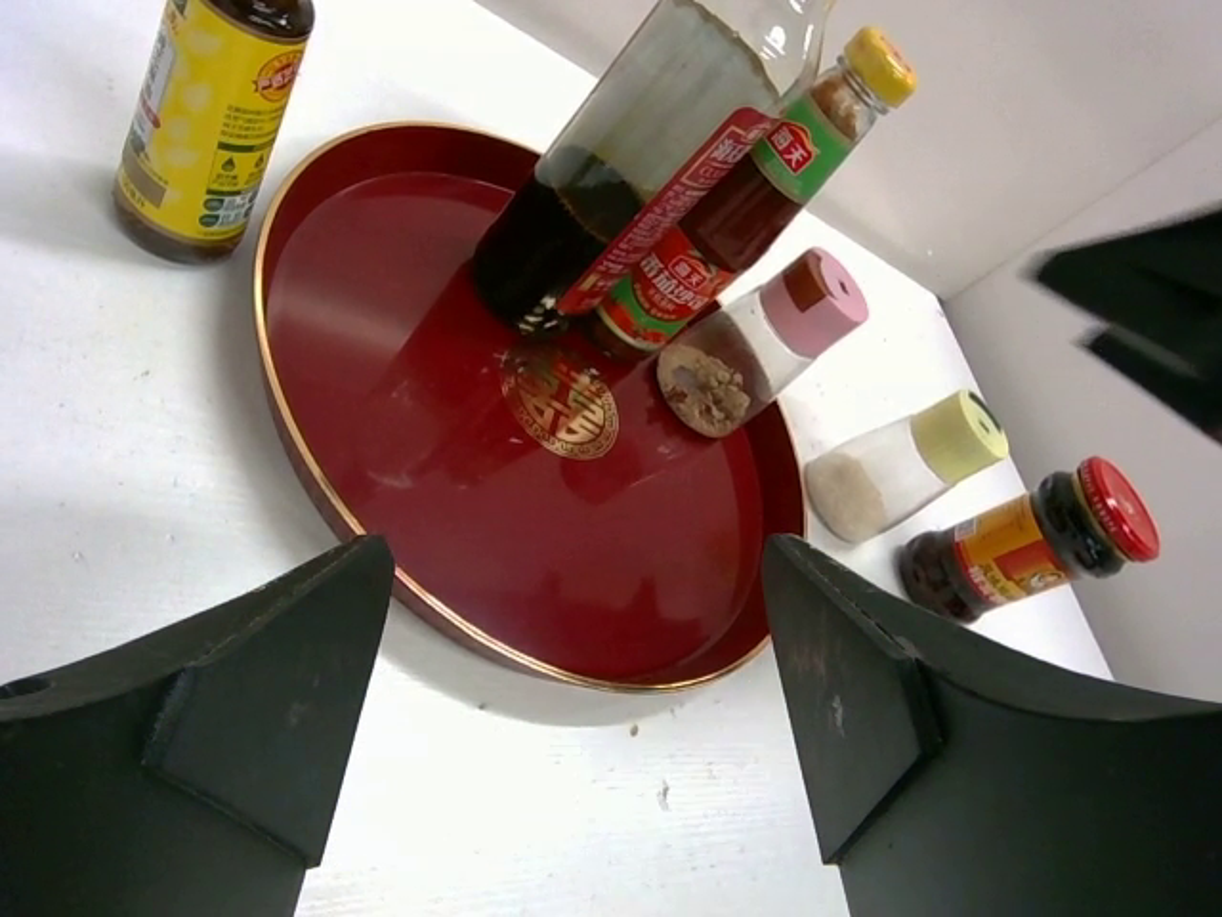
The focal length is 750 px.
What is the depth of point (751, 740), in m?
0.344
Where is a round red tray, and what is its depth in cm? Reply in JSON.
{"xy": [569, 533], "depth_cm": 33.1}
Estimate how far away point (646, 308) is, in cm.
37.7
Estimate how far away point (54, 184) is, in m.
0.261
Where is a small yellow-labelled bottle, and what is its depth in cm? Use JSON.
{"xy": [226, 56], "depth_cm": 21.7}
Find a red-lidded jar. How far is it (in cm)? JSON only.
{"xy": [1083, 524], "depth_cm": 41.7}
